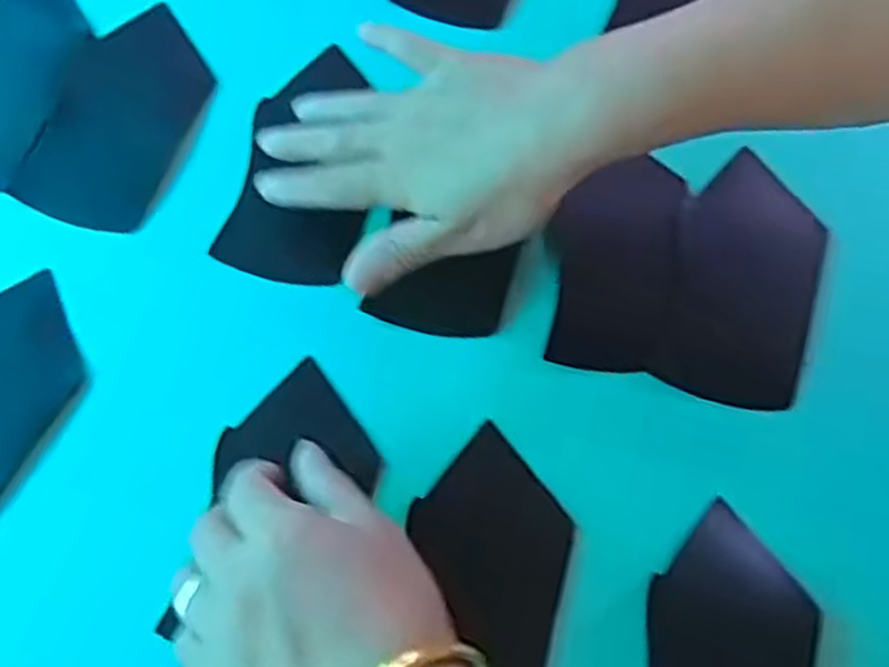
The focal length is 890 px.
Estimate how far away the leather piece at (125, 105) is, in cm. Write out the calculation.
Edges: (166, 7), (53, 218)
True span ≈ 13.2 cm
Span in pixels = √((166 − 53)² + (218 − 7)²) = 239 px
Distance = focal length × true span ÷ span in pixels = 890 × 13.2 ÷ 239 = 49.2 cm
